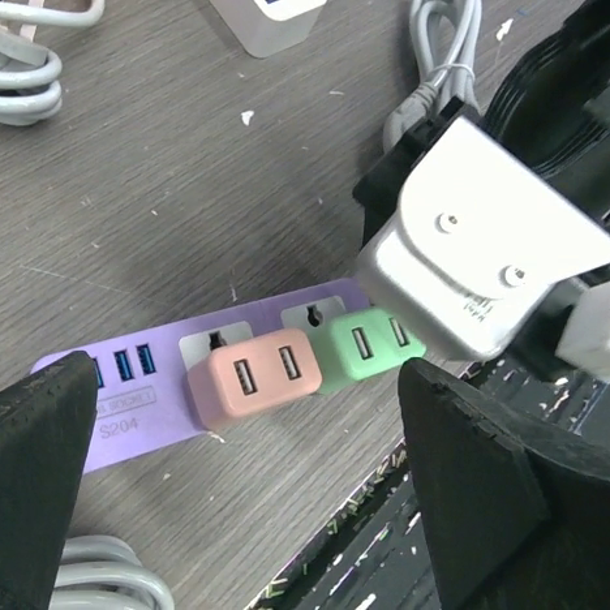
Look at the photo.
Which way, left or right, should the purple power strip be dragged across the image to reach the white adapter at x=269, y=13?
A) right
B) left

A)

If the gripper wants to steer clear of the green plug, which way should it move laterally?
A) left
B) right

A)

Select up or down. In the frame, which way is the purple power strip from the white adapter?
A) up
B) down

B)

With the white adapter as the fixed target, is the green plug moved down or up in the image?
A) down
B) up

B)

